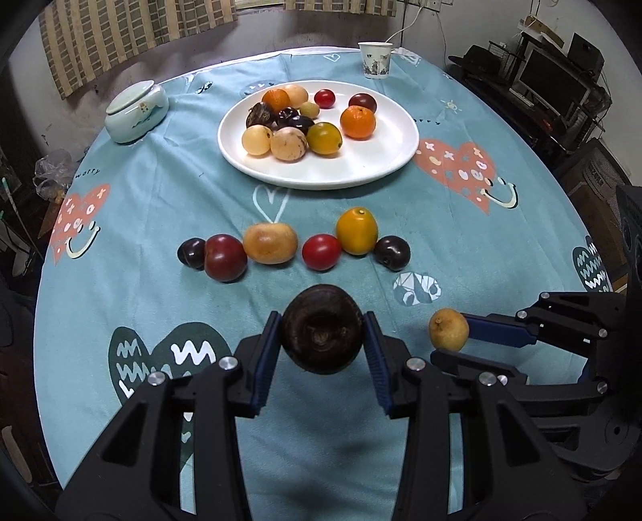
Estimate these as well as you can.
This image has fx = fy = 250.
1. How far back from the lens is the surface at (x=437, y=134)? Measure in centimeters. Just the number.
31.5
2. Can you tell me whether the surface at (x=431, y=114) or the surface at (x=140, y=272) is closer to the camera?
surface at (x=140, y=272)
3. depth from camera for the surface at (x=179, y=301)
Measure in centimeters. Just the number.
19.2
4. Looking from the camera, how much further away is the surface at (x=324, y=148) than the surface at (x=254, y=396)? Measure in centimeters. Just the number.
18.8
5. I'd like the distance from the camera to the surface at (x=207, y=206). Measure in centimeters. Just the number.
24.1
